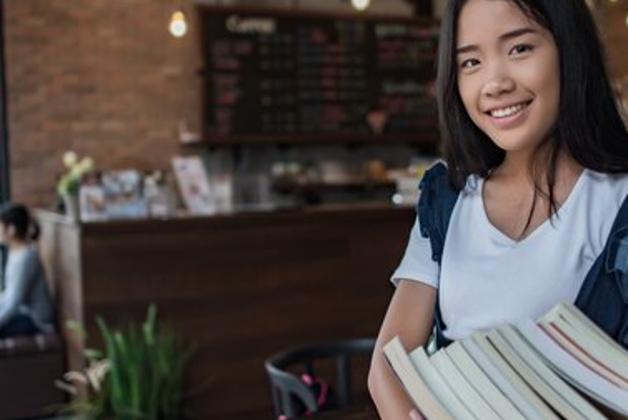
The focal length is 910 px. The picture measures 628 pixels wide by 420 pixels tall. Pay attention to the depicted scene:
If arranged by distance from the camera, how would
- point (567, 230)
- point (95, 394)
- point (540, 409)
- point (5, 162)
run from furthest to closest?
point (5, 162) > point (95, 394) > point (567, 230) > point (540, 409)

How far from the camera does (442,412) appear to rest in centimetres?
92

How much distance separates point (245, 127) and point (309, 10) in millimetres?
1081

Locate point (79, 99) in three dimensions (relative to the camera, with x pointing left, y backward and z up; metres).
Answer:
(1.71, -6.70, 0.81)

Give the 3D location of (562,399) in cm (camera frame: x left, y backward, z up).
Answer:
(-25, -91, -19)

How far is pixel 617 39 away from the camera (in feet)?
29.4

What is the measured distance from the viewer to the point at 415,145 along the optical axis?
7.99 meters

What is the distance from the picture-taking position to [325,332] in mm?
5117

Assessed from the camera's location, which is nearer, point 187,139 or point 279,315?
point 279,315

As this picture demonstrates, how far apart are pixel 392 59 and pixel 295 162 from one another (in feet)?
3.91

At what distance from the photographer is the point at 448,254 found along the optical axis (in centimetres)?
116

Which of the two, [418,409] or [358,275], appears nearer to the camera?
[418,409]

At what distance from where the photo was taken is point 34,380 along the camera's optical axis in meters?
5.18

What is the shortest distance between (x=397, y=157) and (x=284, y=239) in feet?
10.3

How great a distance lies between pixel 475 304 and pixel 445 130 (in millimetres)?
249

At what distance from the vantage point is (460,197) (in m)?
1.21

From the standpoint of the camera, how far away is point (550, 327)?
3.15 feet

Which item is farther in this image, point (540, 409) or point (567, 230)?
point (567, 230)

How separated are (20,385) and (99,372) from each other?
0.87m

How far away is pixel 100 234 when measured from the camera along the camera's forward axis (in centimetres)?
466

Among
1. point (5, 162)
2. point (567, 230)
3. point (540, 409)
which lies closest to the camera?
point (540, 409)

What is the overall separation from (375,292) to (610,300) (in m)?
4.23

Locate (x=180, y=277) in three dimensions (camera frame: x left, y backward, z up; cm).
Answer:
(70, -480, -35)
